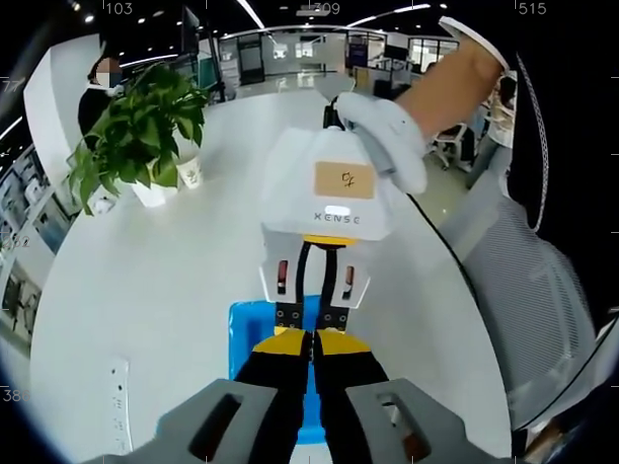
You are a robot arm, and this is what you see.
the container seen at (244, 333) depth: 24.2 centimetres
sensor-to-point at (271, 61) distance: 429.8 centimetres
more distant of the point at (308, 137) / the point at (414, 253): The point at (414, 253)
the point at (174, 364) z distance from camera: 21.4 centimetres
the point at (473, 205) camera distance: 29.9 centimetres
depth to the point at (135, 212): 44.8 centimetres
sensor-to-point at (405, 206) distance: 41.7 centimetres
